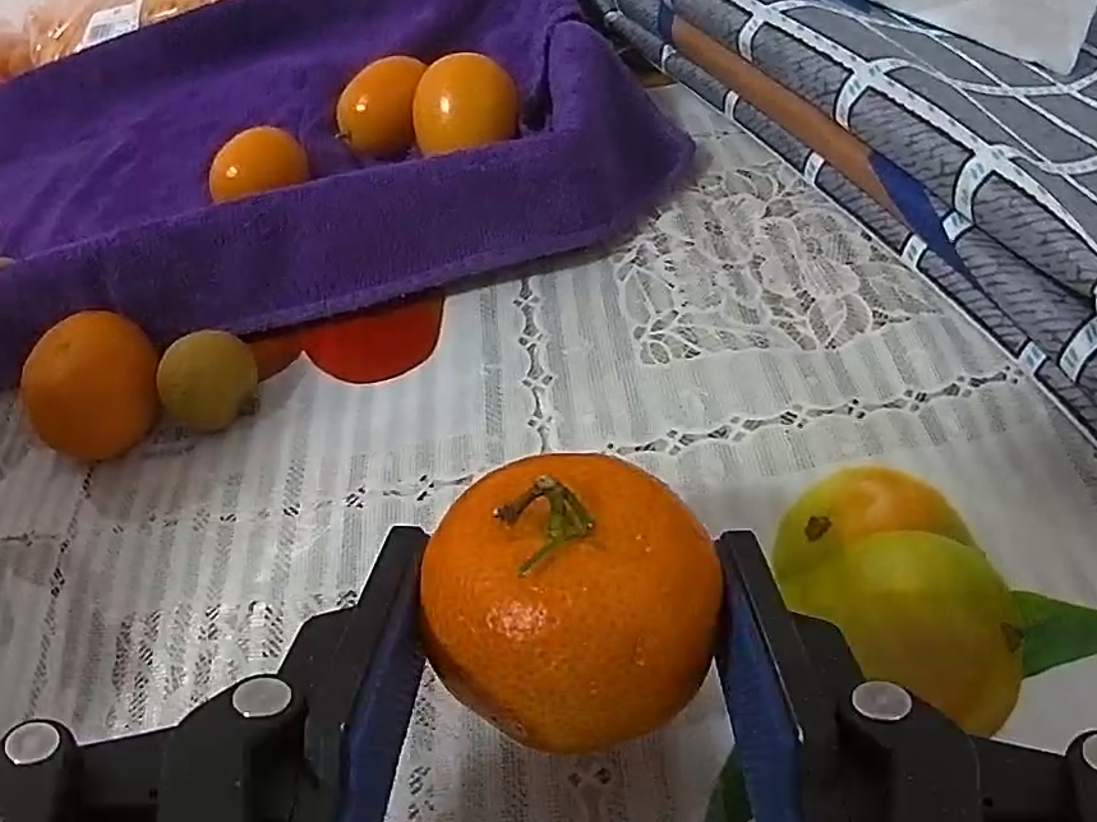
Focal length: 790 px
1. would the orange at (567, 573) be more than 2 cm across
Yep
2. Say the depth of the orange at (567, 573). (in centimetres) Answer in a sentence.
From where the picture was taken, the orange at (567, 573) is about 9.1 cm away.
